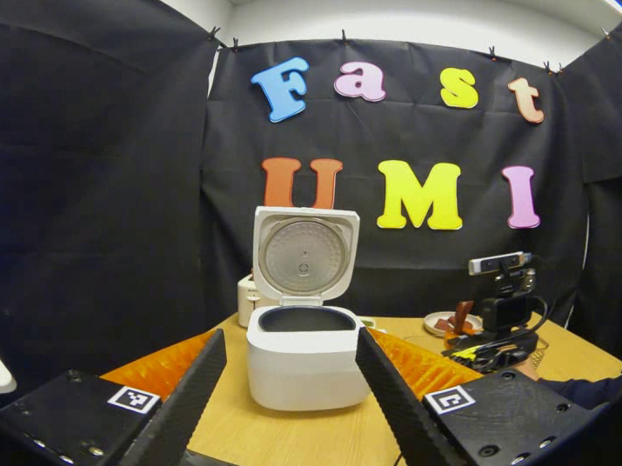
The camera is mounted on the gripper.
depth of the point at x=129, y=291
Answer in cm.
75.3
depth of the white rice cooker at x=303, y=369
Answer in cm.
34.6
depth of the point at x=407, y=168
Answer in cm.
101.2
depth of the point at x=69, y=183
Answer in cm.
53.6
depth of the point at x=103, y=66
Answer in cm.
50.9
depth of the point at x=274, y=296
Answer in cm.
60.5
